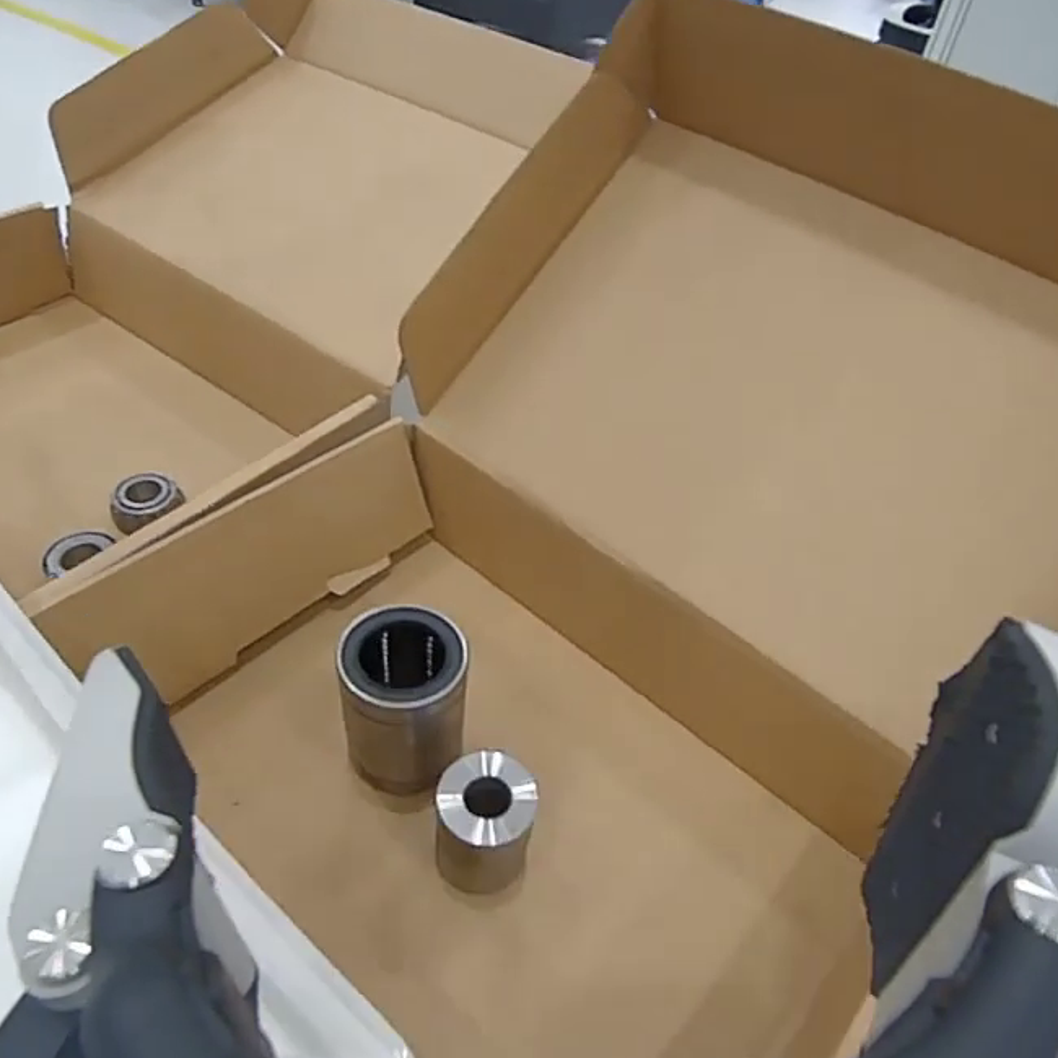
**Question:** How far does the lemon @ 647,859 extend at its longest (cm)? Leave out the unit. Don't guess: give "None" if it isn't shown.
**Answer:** None

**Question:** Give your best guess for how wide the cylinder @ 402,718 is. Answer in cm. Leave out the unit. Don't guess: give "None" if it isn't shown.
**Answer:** 4.5

